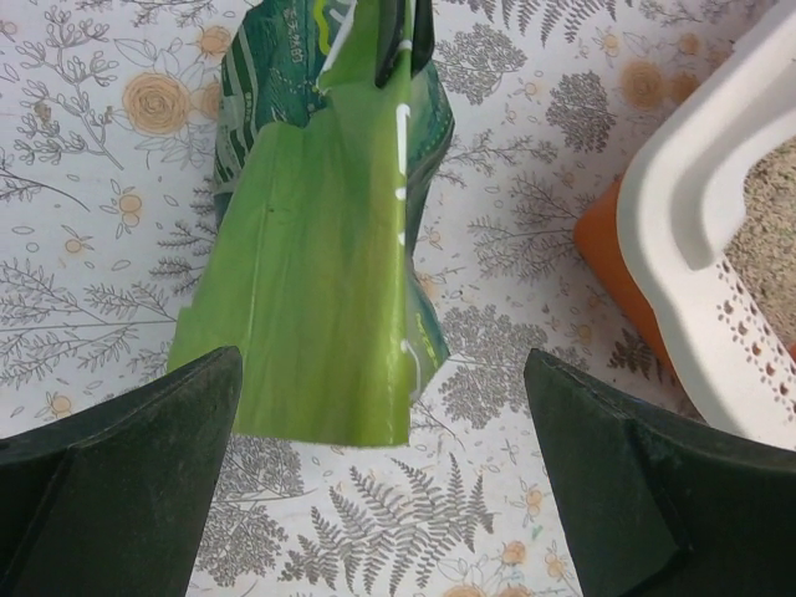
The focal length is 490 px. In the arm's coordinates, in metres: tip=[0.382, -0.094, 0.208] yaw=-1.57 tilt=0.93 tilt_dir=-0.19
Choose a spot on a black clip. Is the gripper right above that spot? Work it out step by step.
Black clip: at (388, 31)
Spot straight below the gripper: (383, 362)
Offset right in the image ~ 0.000 m
Offset up in the image ~ 0.100 m
Image right, in the arm's axes = (cos(yaw), sin(yaw)) = (cos(-1.57), sin(-1.57)) = (0.001, -1.000)
Image up, in the arm's axes = (-sin(yaw), cos(yaw)) = (1.000, 0.001)
Move = offset right * image right + offset up * image up = 0.000 * (0.001, -1.000) + 0.100 * (1.000, 0.001) = (0.100, 0.000) m
Target = tip + move = (0.382, -0.094) + (0.100, 0.000) = (0.482, -0.094) m
Distance to move = sqrt(0.100**2 + 0.000**2) = 0.100 m
Lined up (within 0.02 m)? 0.100 >= 0.02, so no
